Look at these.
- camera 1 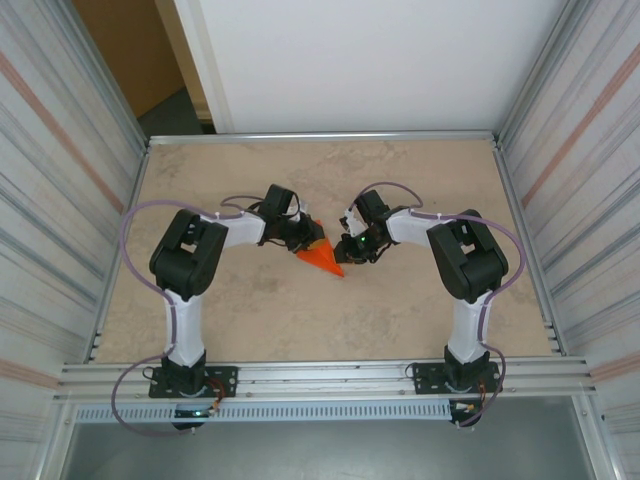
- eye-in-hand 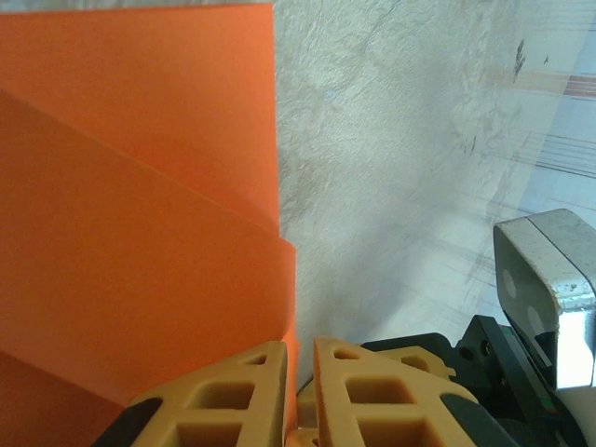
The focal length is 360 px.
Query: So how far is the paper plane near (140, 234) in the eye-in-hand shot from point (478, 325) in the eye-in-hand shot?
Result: around 6.0 in
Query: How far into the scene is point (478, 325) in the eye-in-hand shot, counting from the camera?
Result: around 6.3 in
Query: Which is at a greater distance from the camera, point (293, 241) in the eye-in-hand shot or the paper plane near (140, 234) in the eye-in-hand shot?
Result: point (293, 241) in the eye-in-hand shot
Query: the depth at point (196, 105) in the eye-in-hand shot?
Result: around 2.6 in
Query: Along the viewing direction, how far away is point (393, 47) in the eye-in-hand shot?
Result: around 4.5 in
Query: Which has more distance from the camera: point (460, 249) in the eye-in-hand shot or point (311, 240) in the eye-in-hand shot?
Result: point (460, 249) in the eye-in-hand shot
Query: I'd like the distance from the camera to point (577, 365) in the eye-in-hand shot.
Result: around 4.1 in
